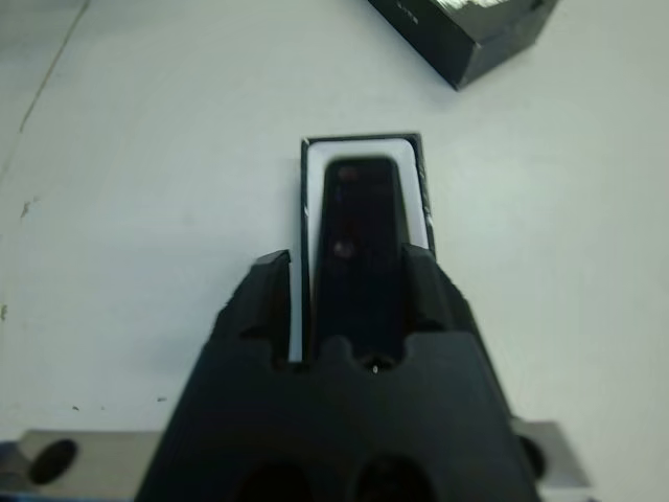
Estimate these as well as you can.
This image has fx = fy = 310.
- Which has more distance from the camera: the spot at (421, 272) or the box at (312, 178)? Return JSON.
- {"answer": "box at (312, 178)"}
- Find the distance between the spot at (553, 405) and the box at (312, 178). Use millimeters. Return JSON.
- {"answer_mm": 128}
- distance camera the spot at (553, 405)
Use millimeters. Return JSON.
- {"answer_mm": 119}
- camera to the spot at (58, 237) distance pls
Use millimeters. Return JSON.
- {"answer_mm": 139}
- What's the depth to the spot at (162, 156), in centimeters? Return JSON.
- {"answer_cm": 14.7}
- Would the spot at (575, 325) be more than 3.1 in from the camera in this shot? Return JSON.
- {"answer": true}
